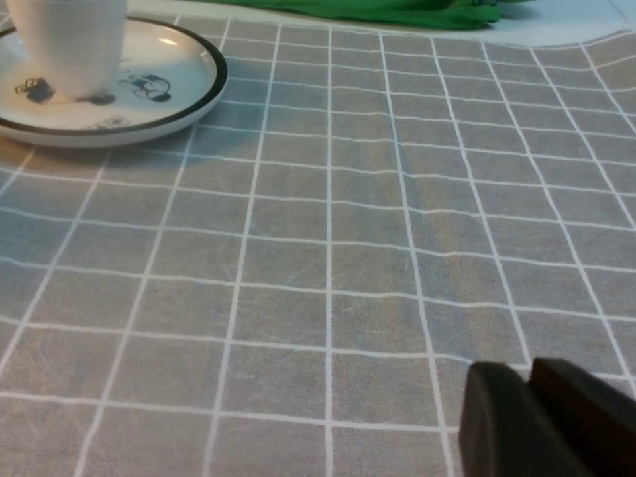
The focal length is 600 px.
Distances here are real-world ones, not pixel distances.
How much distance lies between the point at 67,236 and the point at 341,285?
154 mm

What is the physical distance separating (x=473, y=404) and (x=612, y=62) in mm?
555

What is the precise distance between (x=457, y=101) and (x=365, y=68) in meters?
0.09

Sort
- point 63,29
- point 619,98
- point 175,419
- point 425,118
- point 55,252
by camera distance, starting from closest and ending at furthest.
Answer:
point 175,419 → point 55,252 → point 63,29 → point 425,118 → point 619,98

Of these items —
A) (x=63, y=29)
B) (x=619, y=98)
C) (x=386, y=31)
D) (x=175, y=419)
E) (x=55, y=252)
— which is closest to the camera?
(x=175, y=419)

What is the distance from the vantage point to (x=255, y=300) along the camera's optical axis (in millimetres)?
310

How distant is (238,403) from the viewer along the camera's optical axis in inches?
10.35

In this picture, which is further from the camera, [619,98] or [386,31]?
[386,31]

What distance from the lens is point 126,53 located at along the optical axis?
484 mm

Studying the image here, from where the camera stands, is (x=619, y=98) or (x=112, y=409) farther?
(x=619, y=98)

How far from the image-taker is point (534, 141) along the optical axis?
460 mm

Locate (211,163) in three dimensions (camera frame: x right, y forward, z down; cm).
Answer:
(-7.1, 39.9, -5.0)

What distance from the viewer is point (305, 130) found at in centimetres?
44.2

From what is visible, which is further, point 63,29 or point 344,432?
point 63,29

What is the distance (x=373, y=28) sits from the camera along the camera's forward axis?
0.60 metres

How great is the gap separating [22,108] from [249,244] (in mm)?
205

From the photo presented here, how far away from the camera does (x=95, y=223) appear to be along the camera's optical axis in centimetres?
34.1

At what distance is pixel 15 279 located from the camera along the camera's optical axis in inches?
11.91

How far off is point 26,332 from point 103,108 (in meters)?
0.20

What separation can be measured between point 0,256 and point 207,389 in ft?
0.46

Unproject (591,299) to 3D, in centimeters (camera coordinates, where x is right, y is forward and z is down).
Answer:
(15.1, 33.6, 3.4)

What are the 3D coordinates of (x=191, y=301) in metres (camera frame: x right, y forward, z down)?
(-0.065, 0.304, 0.032)

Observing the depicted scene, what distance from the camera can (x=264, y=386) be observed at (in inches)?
10.65
